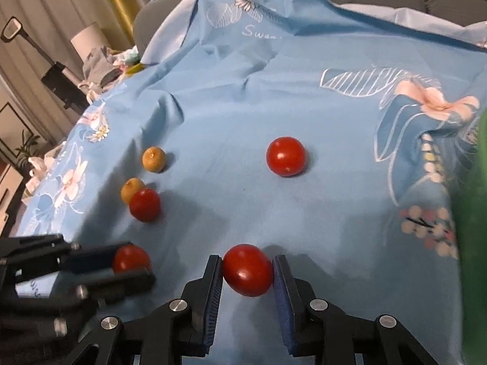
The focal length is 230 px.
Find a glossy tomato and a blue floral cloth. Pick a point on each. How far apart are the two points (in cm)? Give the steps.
Glossy tomato: at (247, 267), depth ≈ 10.8 cm
Blue floral cloth: at (385, 102), depth ≈ 17.8 cm
Difference in the image plane ≈ 18.2 cm
Depth difference = 17.8 − 10.8 = 7.0 cm
Distance = √(difference in the image plane² + depth difference²) = √(18.2² + 7.0²) = 19.5 cm
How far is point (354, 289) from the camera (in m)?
0.12
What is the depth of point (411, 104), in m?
0.14
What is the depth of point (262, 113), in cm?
23.4
